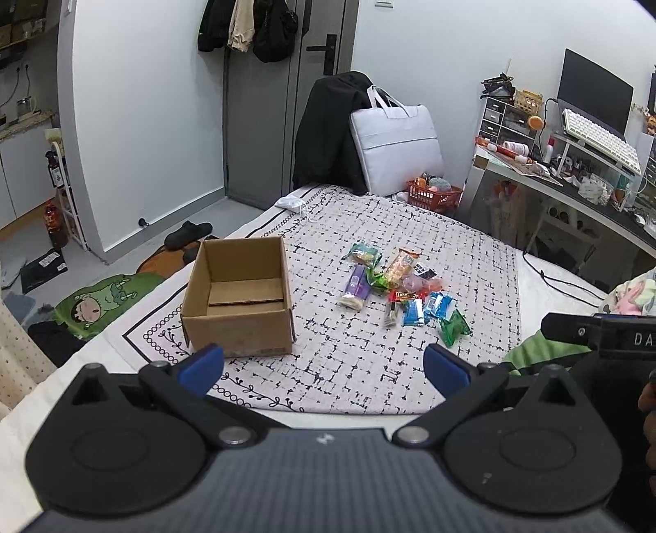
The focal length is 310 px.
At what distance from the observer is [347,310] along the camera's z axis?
1.790ft

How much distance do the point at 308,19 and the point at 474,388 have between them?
5.238ft

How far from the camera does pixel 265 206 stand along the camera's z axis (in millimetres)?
1783

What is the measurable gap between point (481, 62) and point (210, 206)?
5.486 feet

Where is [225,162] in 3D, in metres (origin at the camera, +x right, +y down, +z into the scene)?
(-0.627, -0.696, 1.771)

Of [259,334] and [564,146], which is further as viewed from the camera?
[564,146]

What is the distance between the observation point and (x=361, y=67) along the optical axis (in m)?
1.12

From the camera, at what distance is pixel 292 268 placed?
63.4 cm

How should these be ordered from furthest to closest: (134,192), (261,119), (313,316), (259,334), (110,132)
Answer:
1. (261,119)
2. (134,192)
3. (110,132)
4. (313,316)
5. (259,334)

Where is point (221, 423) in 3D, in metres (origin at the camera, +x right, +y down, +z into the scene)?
(-0.024, 0.036, 0.063)

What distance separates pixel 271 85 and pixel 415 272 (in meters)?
1.32

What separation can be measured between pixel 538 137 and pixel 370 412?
3.612 ft

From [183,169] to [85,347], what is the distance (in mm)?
1365

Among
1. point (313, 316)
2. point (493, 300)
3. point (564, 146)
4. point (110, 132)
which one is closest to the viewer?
point (313, 316)

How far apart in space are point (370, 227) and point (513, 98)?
0.78 m

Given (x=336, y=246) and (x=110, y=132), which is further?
(x=110, y=132)

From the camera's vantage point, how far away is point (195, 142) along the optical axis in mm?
1492

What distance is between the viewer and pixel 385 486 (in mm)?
44

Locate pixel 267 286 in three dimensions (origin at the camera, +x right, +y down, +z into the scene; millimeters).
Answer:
(-109, 26, 576)

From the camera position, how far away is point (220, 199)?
1.86m

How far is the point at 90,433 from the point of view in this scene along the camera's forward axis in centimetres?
4.7

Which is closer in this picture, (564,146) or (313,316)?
(313,316)

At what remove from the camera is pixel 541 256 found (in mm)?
1062
